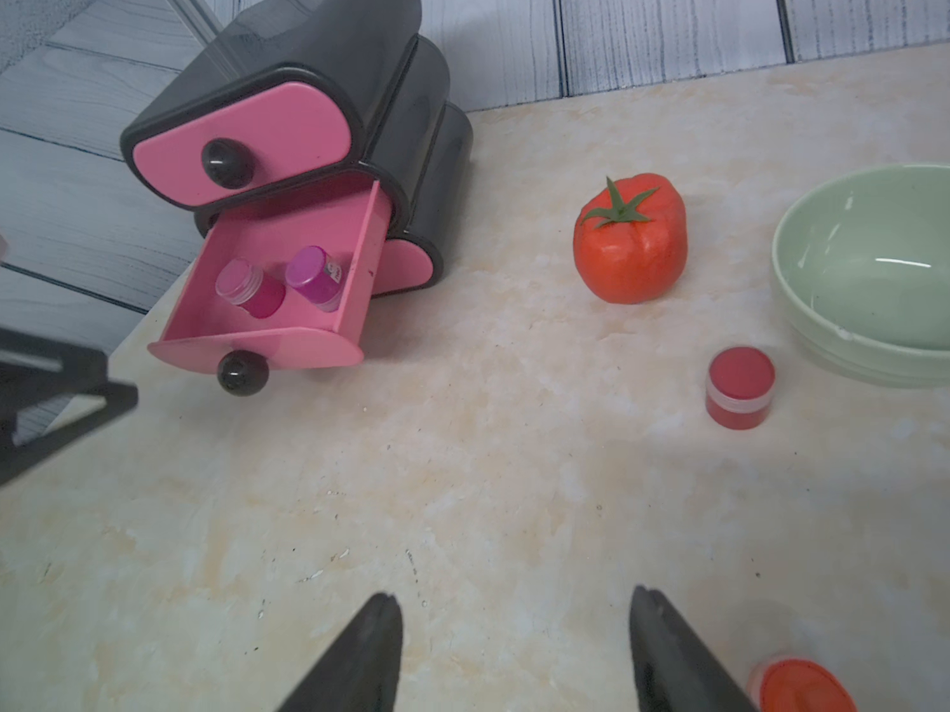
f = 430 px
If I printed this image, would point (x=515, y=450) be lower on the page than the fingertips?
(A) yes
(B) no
B
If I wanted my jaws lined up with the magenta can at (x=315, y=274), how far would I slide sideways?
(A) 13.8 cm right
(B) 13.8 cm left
B
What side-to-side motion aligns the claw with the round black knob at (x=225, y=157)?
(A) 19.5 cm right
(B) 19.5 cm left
B
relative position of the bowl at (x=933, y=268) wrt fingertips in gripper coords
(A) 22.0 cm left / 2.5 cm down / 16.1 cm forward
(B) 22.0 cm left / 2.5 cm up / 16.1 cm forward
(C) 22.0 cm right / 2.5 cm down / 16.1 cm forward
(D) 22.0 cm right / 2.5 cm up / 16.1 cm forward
D
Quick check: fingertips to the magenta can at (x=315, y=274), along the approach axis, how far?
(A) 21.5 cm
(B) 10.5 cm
A
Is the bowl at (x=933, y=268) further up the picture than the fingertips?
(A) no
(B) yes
B
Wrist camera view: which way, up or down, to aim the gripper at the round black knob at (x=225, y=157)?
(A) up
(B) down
A
